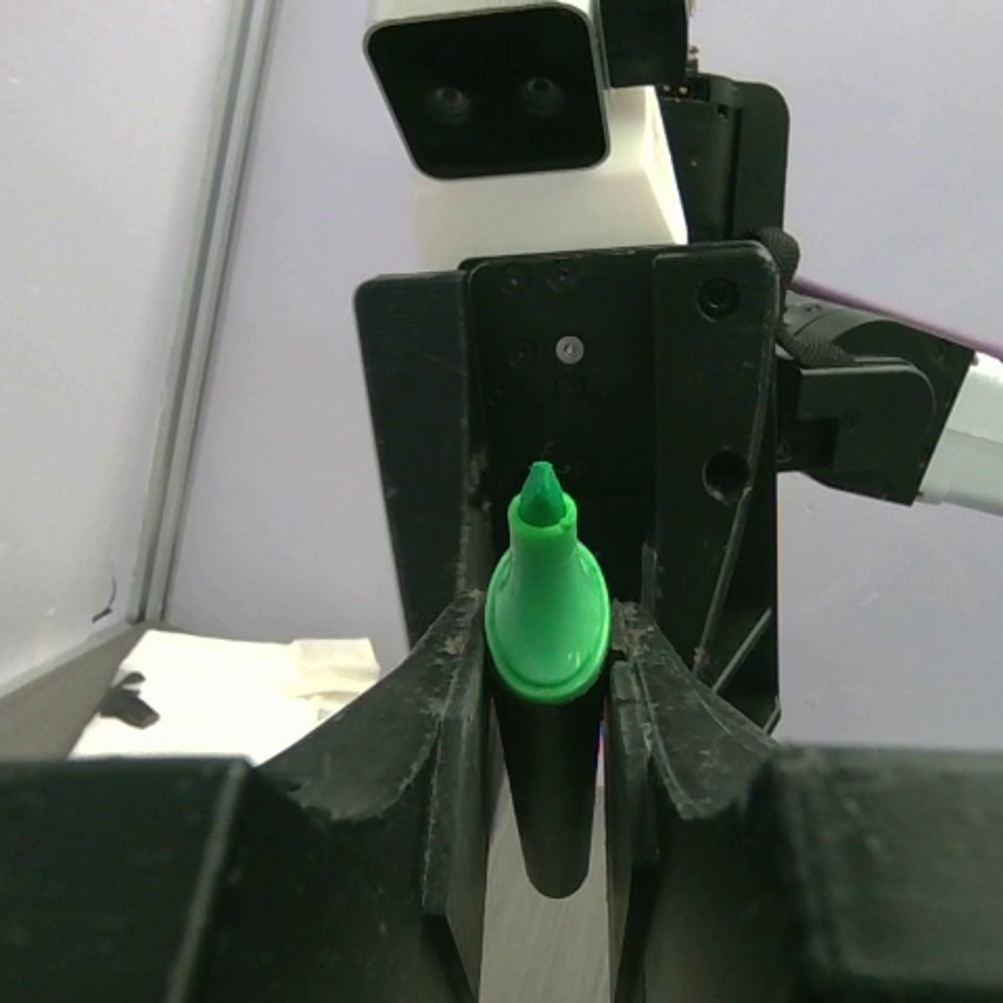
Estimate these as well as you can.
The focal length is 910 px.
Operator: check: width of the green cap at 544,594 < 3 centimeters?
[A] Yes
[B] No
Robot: A
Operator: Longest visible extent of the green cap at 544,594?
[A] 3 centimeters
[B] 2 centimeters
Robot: A
